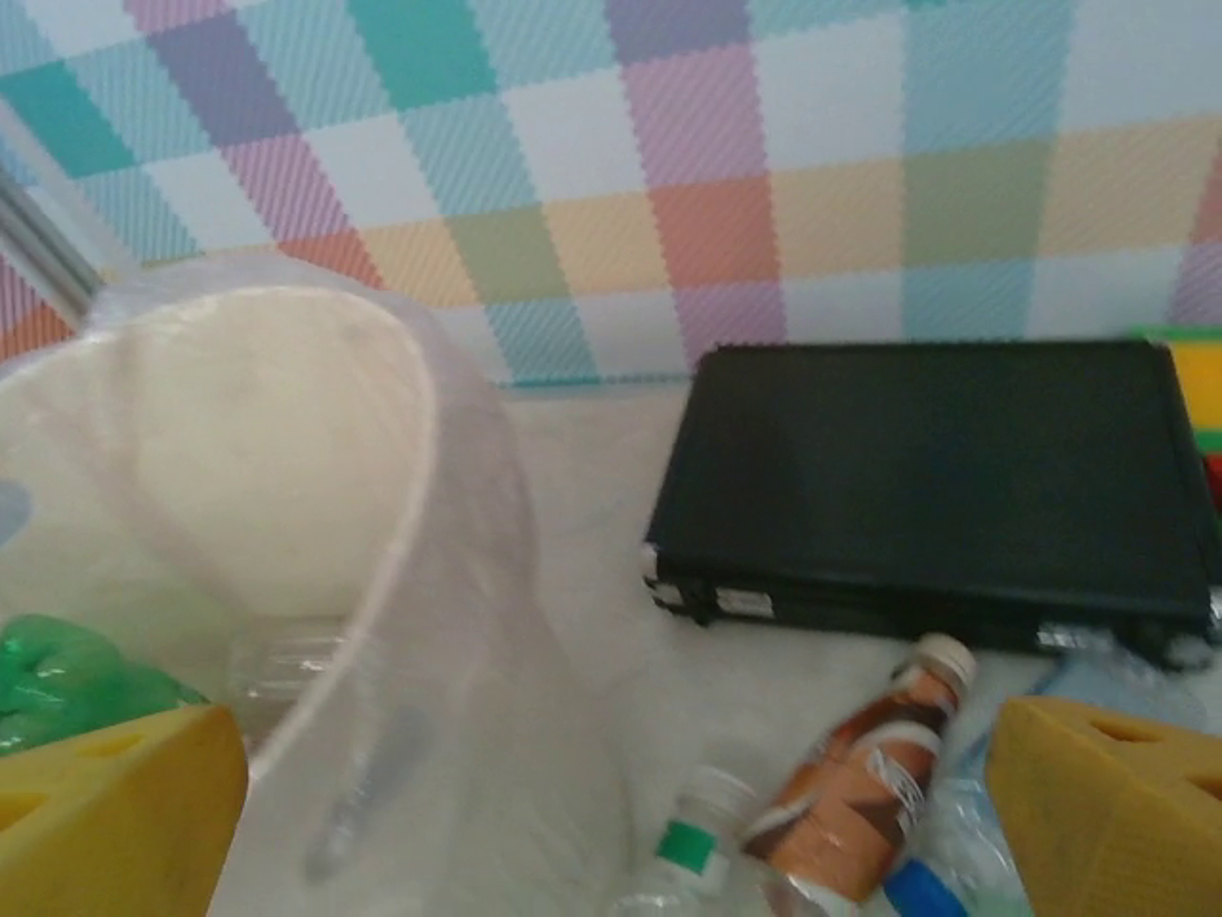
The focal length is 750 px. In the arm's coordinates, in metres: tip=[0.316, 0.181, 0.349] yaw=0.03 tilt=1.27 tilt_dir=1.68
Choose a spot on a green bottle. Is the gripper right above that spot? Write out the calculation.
Green bottle: pixel (69, 682)
Where the gripper would land: below the image
Error right in the image ≈ -0.231 m
Error up in the image ≈ 0.098 m
Image right, in the arm's axes = (cos(yaw), sin(yaw)) = (cos(0.03), sin(0.03)) = (1.000, 0.030)
Image up, in the arm's axes = (-sin(yaw), cos(yaw)) = (-0.030, 1.000)
Move = error right × image right + error up × image up = -0.231 × (1.000, 0.030) + 0.098 × (-0.030, 1.000) = (-0.234, 0.091) m
New position = tip + move = (0.316, 0.181) + (-0.234, 0.091) = (0.082, 0.272) m
Length of the move = √((-0.234)² + 0.091²) = 0.251 m
Lined up (within 0.02 m)? 0.251 ≥ 0.02, so no
